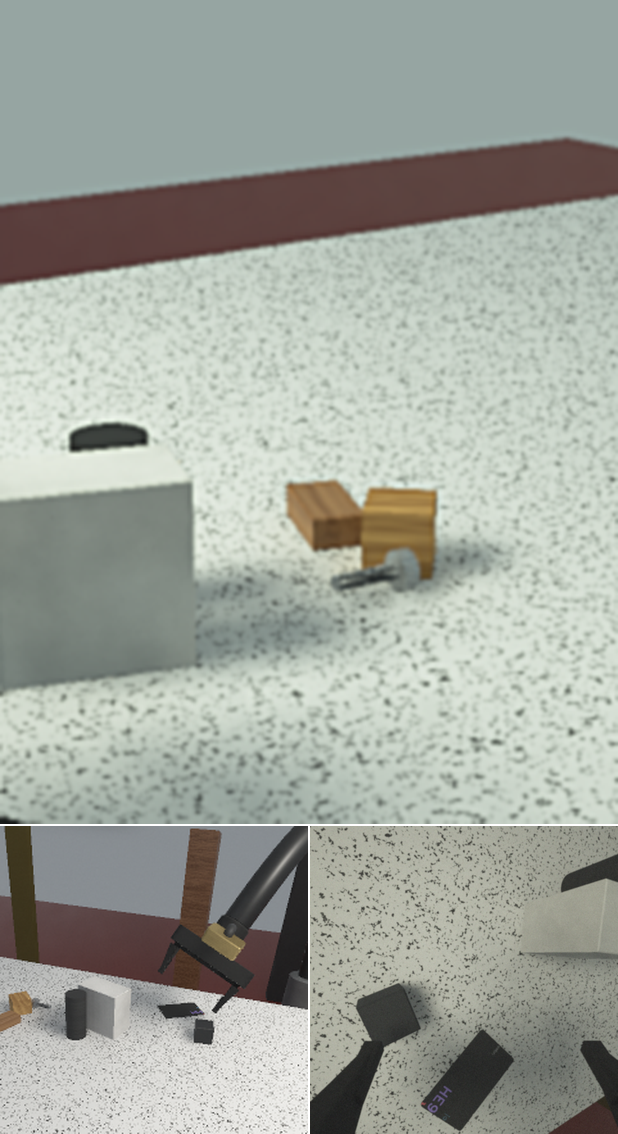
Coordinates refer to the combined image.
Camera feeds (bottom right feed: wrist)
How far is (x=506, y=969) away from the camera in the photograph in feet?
0.70

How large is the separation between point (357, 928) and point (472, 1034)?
0.13 m

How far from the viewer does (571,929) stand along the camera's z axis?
6.45 inches

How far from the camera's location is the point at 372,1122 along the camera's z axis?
0.18 m

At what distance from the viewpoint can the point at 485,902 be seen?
198mm

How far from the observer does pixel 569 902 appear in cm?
16.6

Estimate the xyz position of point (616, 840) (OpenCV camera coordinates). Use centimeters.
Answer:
(17.2, -15.8, 25.3)

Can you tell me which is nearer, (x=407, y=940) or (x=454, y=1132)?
(x=407, y=940)

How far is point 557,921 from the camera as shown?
0.579ft

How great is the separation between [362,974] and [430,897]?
80mm

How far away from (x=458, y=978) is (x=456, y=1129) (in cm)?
14.4

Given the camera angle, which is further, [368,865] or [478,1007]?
[478,1007]

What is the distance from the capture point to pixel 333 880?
0.500 feet

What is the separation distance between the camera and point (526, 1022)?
0.759 feet

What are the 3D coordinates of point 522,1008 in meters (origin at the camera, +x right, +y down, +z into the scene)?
(0.060, 0.029, 0.228)

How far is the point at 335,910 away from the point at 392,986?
0.07 m

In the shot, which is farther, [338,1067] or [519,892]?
[519,892]

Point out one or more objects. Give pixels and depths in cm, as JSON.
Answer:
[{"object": "box", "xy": [574, 923], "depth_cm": 16.2}, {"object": "cylinder", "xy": [592, 874], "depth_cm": 19.8}, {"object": "block", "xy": [387, 1014], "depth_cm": 14.6}, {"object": "card", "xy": [468, 1081], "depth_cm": 21.1}]
